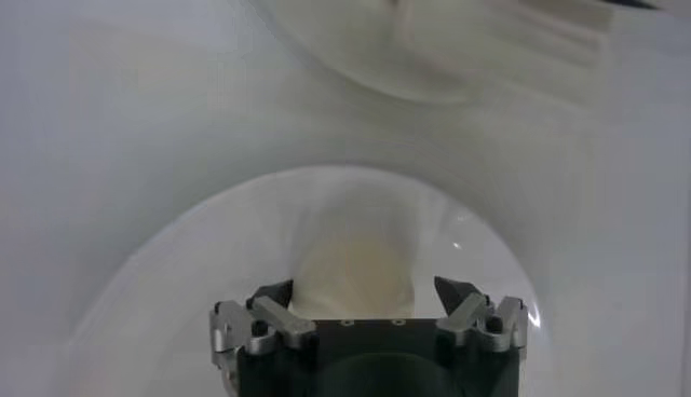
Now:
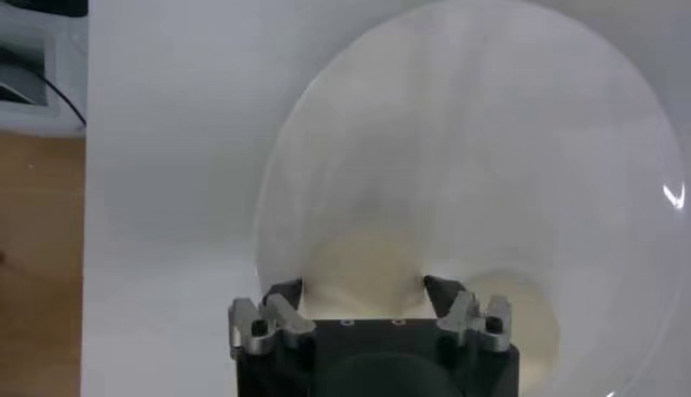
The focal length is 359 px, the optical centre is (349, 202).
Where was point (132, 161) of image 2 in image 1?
out of view
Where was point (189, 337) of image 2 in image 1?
out of view
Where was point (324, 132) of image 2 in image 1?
[149, 302]
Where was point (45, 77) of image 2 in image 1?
out of view
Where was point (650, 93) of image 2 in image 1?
[511, 253]
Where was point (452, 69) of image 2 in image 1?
[305, 230]
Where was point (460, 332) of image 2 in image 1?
on the gripper
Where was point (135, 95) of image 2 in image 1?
out of view
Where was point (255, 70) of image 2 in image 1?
[72, 229]
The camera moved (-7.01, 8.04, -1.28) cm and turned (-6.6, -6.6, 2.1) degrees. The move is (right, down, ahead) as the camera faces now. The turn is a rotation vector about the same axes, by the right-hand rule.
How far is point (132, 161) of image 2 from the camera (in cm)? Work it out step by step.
In image 1: out of view, so can't triangulate
Estimated depth ≈ 22.1 cm
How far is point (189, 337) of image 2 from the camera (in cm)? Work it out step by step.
In image 1: out of view, so can't triangulate
Estimated depth ≈ 23.3 cm
